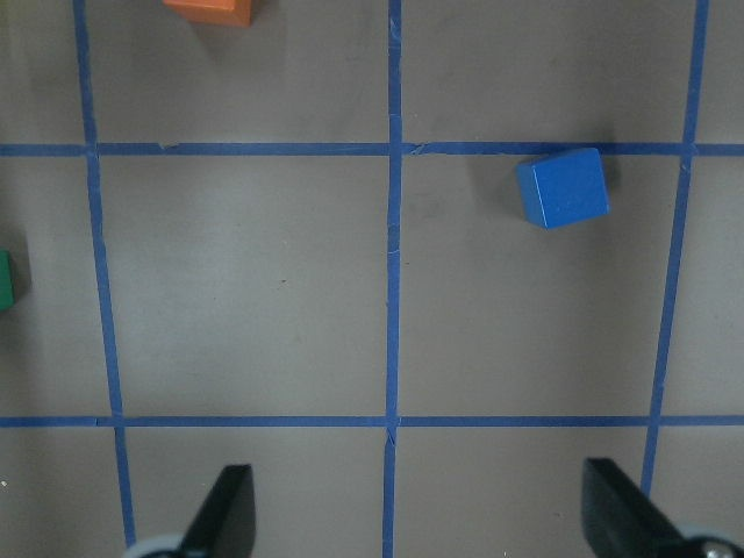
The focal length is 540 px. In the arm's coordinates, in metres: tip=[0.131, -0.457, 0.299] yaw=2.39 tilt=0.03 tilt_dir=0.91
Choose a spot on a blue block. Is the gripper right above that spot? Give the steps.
Blue block: pixel (564, 191)
Where the gripper would land: (388, 294)
Error right in the picture ≈ 0.129 m
Error up in the picture ≈ 0.085 m
Picture right, in the arm's axes = (cos(yaw), sin(yaw)) = (cos(2.39), sin(2.39)) = (-0.731, 0.683)
Picture up, in the arm's axes = (-sin(yaw), cos(yaw)) = (-0.683, -0.731)
Move = error right * picture right + error up * picture up = 0.129 * (-0.731, 0.683) + 0.085 * (-0.683, -0.731) = (-0.152, 0.026) m
Goal = tip + move = (0.131, -0.457) + (-0.152, 0.026) = (-0.021, -0.431) m
Distance to move = sqrt((-0.152)^2 + 0.026^2) = 0.154 m
Lined up (within 0.02 m)? 0.154 >= 0.02, so no
